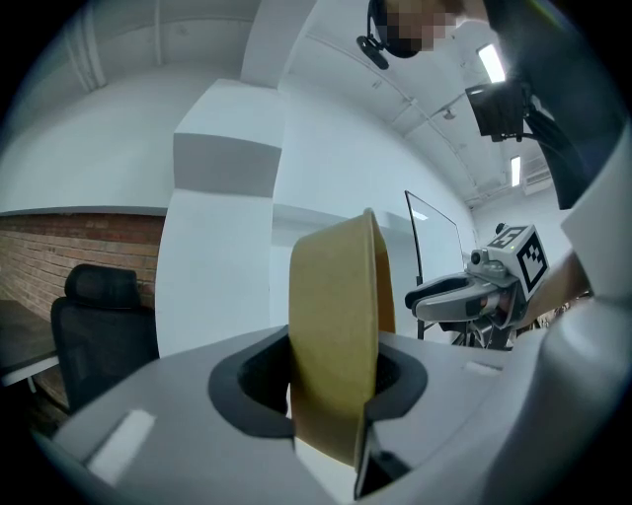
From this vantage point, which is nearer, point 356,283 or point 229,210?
point 356,283

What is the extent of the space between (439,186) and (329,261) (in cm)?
279.0

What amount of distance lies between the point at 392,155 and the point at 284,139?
1.146 metres

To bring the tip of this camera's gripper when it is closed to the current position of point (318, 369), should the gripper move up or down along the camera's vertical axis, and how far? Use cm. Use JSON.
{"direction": "down", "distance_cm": 1.8}

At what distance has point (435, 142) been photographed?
5.268 feet

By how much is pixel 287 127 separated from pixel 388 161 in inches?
37.34

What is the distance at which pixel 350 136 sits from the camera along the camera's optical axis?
100.3 centimetres

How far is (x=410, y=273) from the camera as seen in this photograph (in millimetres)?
1137

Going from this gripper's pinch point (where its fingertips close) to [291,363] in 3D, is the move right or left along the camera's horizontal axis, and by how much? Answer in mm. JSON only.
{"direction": "left", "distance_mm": 25}

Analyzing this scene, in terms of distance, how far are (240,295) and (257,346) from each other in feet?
1.500

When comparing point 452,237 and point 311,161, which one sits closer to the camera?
point 311,161

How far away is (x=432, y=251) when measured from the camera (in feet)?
2.888

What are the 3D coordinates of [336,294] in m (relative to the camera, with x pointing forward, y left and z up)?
(0.078, -0.011, -0.023)

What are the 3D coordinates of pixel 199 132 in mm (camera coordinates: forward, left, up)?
(342, 390, 402)

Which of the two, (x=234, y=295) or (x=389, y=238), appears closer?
(x=234, y=295)

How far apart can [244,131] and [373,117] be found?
1780 mm

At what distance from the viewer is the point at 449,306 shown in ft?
0.407

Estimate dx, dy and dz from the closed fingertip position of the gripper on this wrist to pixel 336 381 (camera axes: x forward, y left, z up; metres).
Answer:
(-0.041, -0.004, -0.021)

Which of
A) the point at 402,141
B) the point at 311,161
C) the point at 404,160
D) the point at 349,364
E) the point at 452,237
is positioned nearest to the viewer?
the point at 349,364

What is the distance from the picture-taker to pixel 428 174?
1680mm

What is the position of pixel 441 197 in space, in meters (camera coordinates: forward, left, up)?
(1.731, -1.842, 0.795)

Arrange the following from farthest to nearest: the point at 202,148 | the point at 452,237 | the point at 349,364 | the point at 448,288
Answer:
the point at 452,237
the point at 202,148
the point at 448,288
the point at 349,364

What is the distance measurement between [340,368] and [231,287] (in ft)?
1.609

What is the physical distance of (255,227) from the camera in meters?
0.531

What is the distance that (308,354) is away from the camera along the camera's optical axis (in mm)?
82

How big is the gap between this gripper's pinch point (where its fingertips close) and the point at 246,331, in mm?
468

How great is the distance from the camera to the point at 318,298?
0.086 metres
